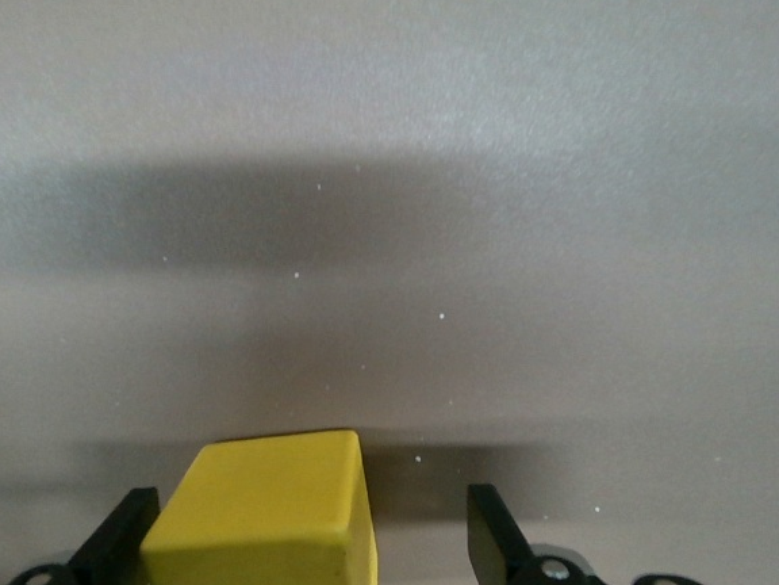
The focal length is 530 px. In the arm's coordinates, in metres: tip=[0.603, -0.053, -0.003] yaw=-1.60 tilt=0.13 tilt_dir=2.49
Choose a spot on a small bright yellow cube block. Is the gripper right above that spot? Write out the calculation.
Small bright yellow cube block: pixel (260, 543)
Going straight down, the gripper lands at: (315, 498)
Offset right in the picture ~ -0.006 m
Offset up in the picture ~ 0.014 m (as if seen from straight overhead; perspective puts the point's pixel below the landing spot)
Picture right, in the arm's axes = (cos(yaw), sin(yaw)) = (cos(-1.60), sin(-1.60)) = (-0.029, -1.000)
Picture up, in the arm's axes = (-sin(yaw), cos(yaw)) = (1.000, -0.029)
Move = offset right * picture right + offset up * picture up = -0.006 * (-0.029, -1.000) + 0.014 * (1.000, -0.029) = (0.014, 0.006) m
Goal = tip + move = (0.603, -0.053) + (0.014, 0.006) = (0.617, -0.047) m
Distance to move = sqrt(0.014**2 + 0.006**2) = 0.015 m
Lined up (within 0.02 m)? 0.015 < 0.02, so yes
